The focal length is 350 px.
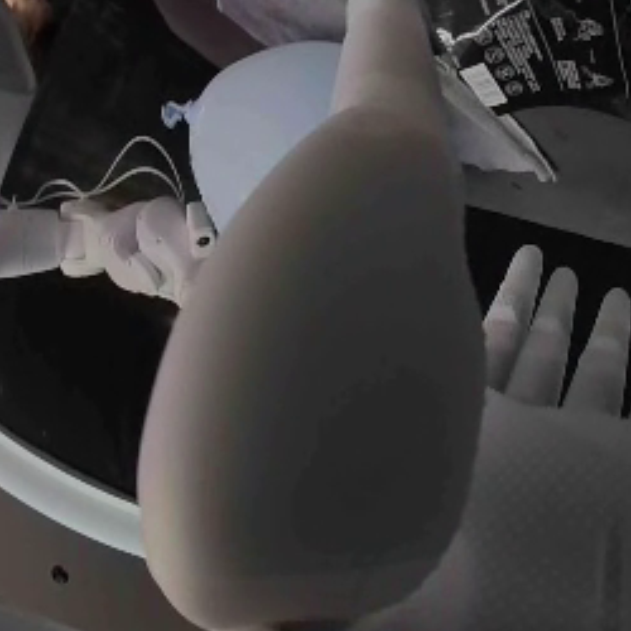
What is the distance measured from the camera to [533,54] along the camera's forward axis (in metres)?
0.124

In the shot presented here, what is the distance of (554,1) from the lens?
0.089 meters

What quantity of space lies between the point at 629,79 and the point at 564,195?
0.168 metres

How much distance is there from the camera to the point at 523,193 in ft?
0.970

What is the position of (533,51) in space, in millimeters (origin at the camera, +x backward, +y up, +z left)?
(-123, 105, -106)

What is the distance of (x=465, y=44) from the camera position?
15.1 centimetres

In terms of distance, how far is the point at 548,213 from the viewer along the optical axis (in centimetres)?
29.3

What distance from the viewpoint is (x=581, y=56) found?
10.4cm

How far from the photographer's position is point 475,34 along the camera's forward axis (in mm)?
139

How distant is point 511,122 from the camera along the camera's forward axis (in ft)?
0.616

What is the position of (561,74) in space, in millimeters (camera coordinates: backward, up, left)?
(-123, 98, -123)

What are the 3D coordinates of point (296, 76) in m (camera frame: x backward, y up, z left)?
(-0.181, 0.109, 0.016)

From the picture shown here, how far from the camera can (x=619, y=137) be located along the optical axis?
0.127 metres
